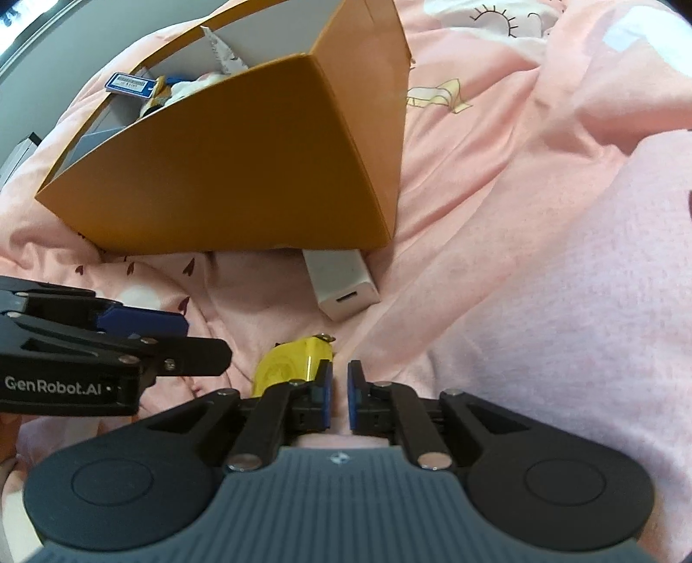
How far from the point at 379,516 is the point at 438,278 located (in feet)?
0.406

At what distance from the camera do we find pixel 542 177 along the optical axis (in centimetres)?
13.5

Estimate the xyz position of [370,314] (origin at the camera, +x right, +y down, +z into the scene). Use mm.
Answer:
(18, 13, 189)

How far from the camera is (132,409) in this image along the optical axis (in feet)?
0.292

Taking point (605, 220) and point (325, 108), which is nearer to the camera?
point (605, 220)

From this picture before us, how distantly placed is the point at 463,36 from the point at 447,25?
4.2 cm

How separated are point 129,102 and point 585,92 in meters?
0.430

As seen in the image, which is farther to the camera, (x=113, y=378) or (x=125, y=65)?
(x=125, y=65)

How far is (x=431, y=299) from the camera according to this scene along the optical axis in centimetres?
15.0

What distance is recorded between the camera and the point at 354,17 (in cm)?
11.9

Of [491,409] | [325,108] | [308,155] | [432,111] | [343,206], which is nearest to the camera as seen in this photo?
[491,409]

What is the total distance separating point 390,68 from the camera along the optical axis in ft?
0.604

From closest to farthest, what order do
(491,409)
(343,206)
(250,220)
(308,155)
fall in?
(491,409)
(308,155)
(343,206)
(250,220)

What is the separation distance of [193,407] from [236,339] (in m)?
0.133

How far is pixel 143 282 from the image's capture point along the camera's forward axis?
0.239m

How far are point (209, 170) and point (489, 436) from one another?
153mm

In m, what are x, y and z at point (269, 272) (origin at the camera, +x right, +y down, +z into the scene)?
(-0.050, -0.013, 0.223)

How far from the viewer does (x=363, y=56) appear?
0.430 feet

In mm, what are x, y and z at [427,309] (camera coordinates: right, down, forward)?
(41, 8, 150)

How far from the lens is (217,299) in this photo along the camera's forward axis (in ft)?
0.741

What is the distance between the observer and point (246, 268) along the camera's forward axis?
0.229 meters

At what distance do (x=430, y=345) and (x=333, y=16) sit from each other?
150mm

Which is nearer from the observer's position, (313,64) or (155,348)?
(313,64)
